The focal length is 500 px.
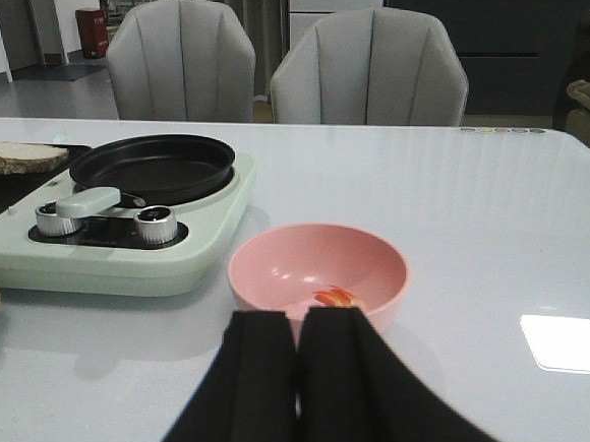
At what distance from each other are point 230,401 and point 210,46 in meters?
1.745

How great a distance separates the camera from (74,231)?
40.8cm

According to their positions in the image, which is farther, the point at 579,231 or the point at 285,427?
the point at 579,231

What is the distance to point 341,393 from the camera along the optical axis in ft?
0.285

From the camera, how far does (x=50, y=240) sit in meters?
0.398

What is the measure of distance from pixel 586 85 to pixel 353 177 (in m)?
1.150

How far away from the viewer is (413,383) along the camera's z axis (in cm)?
8.4

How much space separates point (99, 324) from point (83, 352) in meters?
0.031

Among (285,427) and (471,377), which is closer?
(285,427)

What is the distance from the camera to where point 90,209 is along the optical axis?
37.1 cm

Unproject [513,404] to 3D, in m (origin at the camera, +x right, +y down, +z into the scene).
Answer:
(0.139, 0.117, 0.328)

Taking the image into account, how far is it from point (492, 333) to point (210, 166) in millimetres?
331

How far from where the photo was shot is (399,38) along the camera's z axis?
1249 mm

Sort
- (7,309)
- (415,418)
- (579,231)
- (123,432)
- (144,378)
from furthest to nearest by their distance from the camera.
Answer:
(579,231)
(7,309)
(144,378)
(123,432)
(415,418)

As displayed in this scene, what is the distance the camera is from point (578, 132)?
1.496 meters

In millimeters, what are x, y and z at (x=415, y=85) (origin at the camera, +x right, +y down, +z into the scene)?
(297, -334, 1239)

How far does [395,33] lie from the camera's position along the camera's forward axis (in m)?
1.254

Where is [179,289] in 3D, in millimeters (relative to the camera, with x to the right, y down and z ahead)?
(-91, 53, 393)

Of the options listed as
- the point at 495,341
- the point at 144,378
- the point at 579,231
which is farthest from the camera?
the point at 579,231

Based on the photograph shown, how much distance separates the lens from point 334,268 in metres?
0.423

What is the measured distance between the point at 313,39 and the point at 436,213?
833mm

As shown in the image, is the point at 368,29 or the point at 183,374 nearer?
the point at 183,374

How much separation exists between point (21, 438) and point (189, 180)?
286 mm
